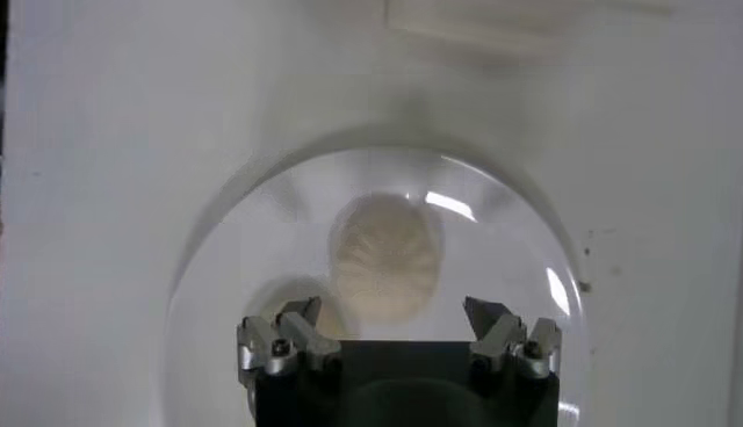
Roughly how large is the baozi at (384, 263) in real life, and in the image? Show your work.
Real size: about 9.8 cm
Endpoints: (381, 321), (389, 194)
Apparent size = sqrt((389 - 381)^2 + (321 - 194)^2) = 127 px
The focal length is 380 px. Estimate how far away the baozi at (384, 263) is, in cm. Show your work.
Depth = focal length * real size / apparent size = 380 * 9.8 / 127 = 29.3 cm
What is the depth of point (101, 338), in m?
0.274
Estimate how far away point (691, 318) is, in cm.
33.0
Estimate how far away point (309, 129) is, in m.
0.285
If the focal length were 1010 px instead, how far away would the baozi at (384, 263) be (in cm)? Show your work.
Depth = focal length * real size / apparent size = 1010 * 9.8 / 127 = 77.9 cm
